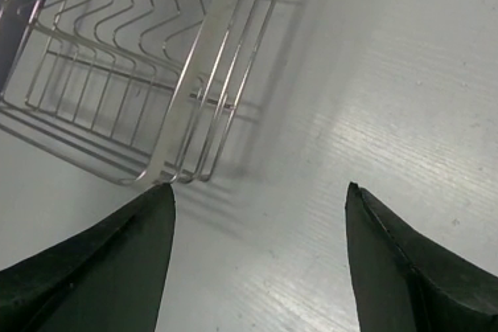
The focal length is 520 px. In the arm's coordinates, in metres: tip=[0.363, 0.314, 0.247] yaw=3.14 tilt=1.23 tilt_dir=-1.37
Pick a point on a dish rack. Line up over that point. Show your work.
Dish rack: at (131, 23)
Where the gripper would land: (448, 253)
Gap right in the picture ≈ -0.299 m
Gap up in the picture ≈ 0.247 m
Picture right, in the arm's axes = (cos(yaw), sin(yaw)) = (cos(3.14), sin(3.14)) = (-1.000, 0.002)
Picture up, in the arm's axes = (-sin(yaw), cos(yaw)) = (-0.002, -1.000)
Move = gap right · picture right + gap up · picture up = -0.299 · (-1.000, 0.002) + 0.247 · (-0.002, -1.000) = (0.299, -0.248) m
New position = tip + move = (0.363, 0.314) + (0.299, -0.248) = (0.662, 0.066) m
Length of the move = √(0.299² + (-0.248)²) = 0.388 m
Lined up before moving (within 0.02 m)? 0.388 ≥ 0.02, so no
